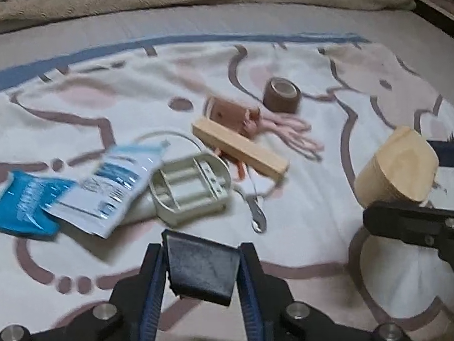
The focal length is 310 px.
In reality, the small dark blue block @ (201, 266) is 1.0 inches wide.
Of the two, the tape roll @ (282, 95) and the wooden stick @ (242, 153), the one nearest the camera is the wooden stick.
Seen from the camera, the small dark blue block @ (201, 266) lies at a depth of 4.2 inches.
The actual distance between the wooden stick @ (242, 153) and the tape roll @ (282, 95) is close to 4.2 inches.
